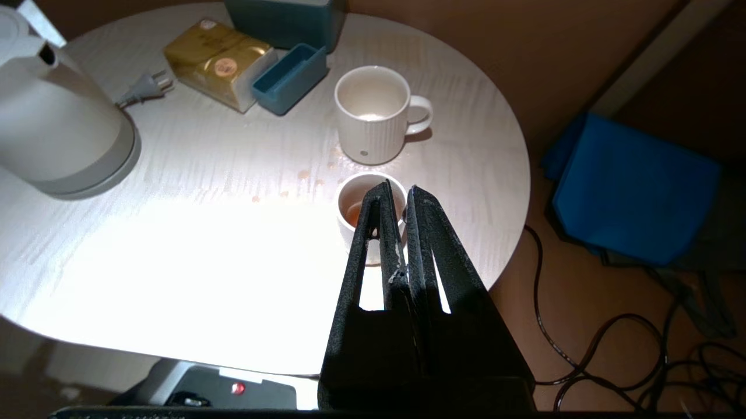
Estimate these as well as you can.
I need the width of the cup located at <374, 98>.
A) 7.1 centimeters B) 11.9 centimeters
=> B) 11.9 centimeters
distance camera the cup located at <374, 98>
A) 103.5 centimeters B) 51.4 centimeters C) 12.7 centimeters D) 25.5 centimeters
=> B) 51.4 centimeters
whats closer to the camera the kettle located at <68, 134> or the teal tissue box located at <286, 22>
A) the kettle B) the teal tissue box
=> A) the kettle
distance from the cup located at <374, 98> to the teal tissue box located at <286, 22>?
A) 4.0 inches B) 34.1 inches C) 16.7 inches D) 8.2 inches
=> D) 8.2 inches
